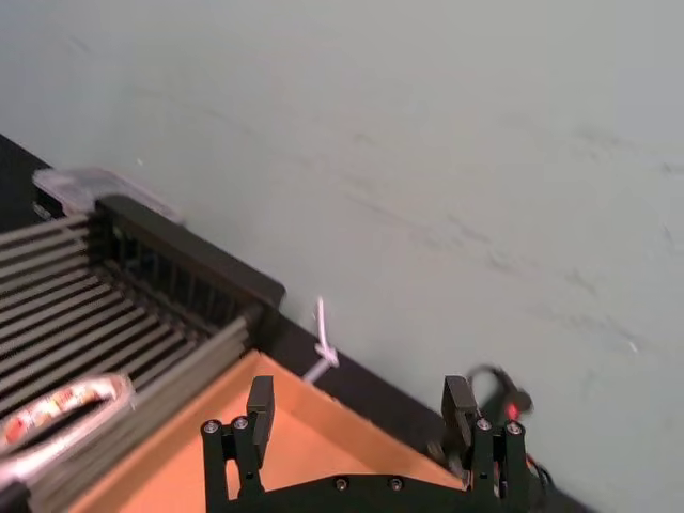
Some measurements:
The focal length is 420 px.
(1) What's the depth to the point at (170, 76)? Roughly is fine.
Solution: The point at (170, 76) sits about 46 cm away.
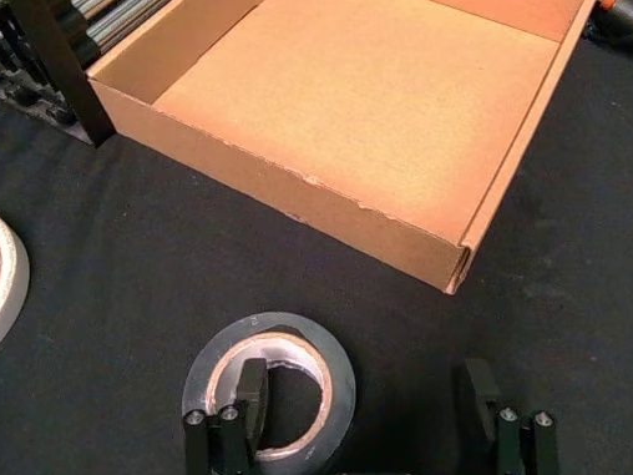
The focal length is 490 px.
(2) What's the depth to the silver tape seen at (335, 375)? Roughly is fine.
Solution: The silver tape seen at (335, 375) sits about 18 cm away.
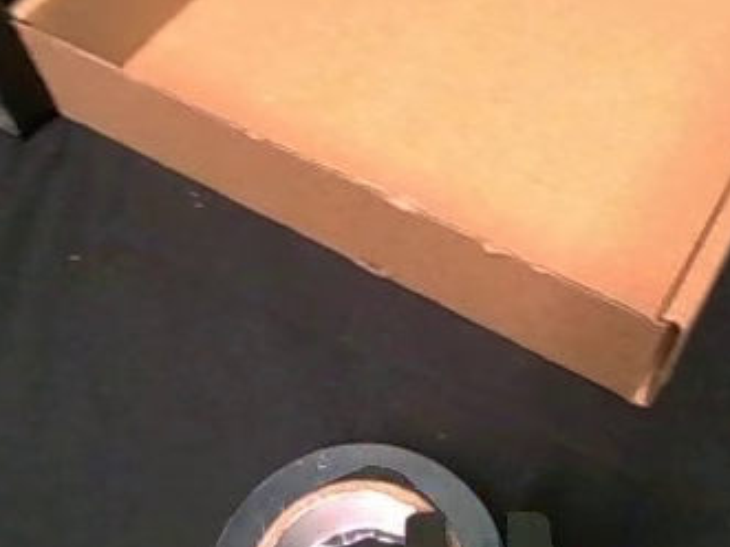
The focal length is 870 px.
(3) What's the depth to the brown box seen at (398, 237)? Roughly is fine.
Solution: The brown box seen at (398, 237) sits about 22 cm away.
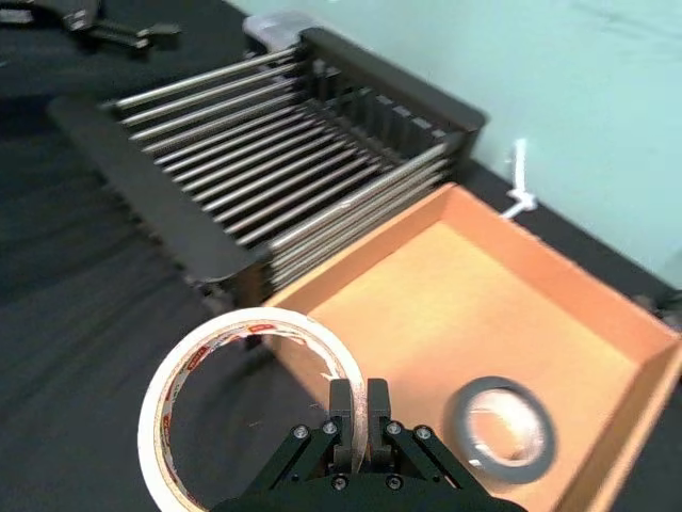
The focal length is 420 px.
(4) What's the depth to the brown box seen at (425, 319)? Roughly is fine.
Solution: The brown box seen at (425, 319) sits about 31 cm away.
